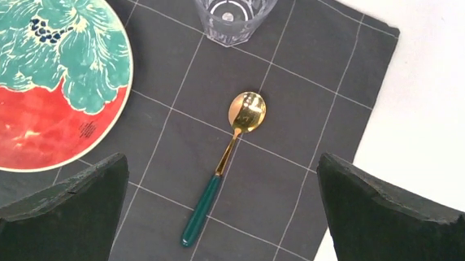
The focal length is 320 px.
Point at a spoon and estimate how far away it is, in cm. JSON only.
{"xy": [248, 109], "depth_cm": 35.2}
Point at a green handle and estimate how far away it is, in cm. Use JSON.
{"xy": [192, 231], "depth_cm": 34.8}
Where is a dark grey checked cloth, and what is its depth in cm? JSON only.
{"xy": [318, 56], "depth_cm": 38.3}
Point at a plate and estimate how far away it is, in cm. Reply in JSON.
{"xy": [49, 60], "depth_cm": 35.1}
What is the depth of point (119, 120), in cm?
35.9
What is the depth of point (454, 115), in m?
0.393
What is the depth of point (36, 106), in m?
0.345
